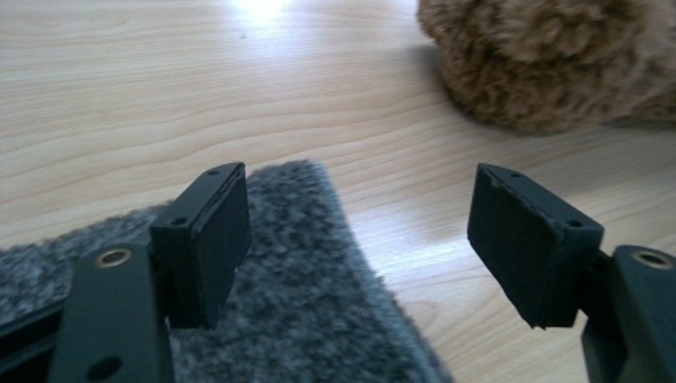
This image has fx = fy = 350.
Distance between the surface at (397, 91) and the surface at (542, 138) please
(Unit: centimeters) ~10.3 cm
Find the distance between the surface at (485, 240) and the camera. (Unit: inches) ~4.2 in
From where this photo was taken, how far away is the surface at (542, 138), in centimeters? ~23.2 cm
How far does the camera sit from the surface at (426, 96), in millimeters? ~237 mm
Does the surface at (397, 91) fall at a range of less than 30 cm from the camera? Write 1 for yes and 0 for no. 1
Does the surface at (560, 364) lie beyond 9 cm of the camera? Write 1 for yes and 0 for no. 1
